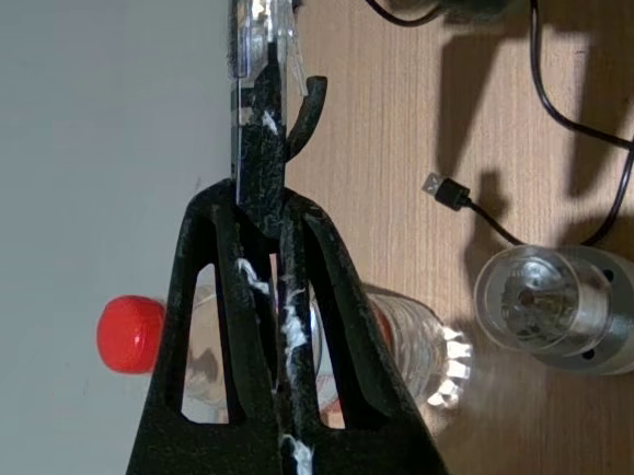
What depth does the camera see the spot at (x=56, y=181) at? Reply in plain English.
Around 49.0 centimeters.
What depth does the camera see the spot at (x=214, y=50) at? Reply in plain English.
Around 61.3 centimeters.
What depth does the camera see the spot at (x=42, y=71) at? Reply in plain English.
Around 48.8 centimeters.
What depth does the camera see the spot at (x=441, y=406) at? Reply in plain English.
Around 45.8 centimeters.
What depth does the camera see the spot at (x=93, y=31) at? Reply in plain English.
Around 52.3 centimeters.
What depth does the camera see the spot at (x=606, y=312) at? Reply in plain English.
Around 34.8 centimeters.
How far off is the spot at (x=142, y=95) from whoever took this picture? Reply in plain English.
About 55.4 centimeters.
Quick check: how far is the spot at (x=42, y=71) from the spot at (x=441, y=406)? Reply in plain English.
That's roughly 35.5 centimeters.
